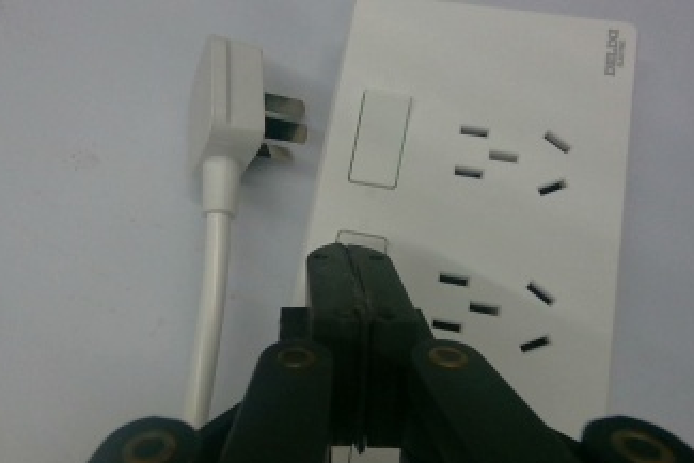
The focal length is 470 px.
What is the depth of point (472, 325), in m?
0.12
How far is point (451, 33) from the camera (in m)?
0.14
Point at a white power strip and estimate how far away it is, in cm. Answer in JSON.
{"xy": [472, 176], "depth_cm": 13.1}
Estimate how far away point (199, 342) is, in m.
0.13
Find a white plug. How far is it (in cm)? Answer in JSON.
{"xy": [238, 114], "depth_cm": 13.0}
